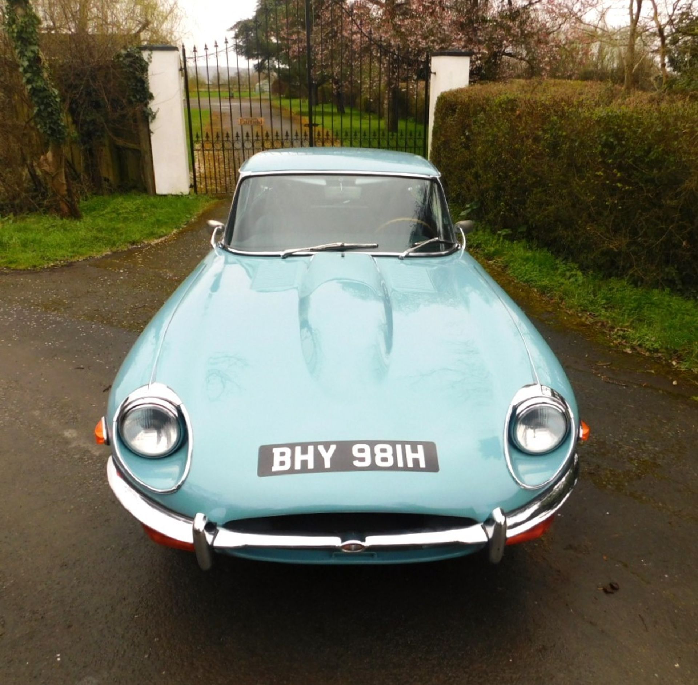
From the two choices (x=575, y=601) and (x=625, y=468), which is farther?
(x=625, y=468)

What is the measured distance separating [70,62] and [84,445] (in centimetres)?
763

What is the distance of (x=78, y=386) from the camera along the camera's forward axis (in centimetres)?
437

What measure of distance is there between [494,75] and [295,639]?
50.3 ft

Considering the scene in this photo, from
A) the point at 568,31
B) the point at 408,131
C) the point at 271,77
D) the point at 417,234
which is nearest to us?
the point at 417,234

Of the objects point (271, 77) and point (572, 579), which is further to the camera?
point (271, 77)

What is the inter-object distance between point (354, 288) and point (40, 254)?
5675 mm

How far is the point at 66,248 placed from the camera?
7.58 metres

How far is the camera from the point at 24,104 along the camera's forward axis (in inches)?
342

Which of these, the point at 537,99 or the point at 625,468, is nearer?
the point at 625,468

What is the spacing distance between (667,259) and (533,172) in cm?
189

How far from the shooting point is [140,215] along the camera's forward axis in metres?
9.27

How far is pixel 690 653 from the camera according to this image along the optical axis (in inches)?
90.6

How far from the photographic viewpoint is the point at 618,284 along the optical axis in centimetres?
582

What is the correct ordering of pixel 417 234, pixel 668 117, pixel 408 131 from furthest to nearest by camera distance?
1. pixel 408 131
2. pixel 668 117
3. pixel 417 234

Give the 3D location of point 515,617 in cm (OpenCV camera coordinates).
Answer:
(64, 106, 246)

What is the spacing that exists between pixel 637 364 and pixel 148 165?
28.4 feet

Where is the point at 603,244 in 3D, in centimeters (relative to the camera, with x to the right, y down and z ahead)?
(235, -90, 592)

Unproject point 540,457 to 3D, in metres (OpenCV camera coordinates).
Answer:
(0.68, 0.41, 2.28)

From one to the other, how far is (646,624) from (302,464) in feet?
4.85

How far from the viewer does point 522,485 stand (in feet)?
7.21

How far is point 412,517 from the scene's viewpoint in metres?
2.19

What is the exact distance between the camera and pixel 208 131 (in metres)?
19.2
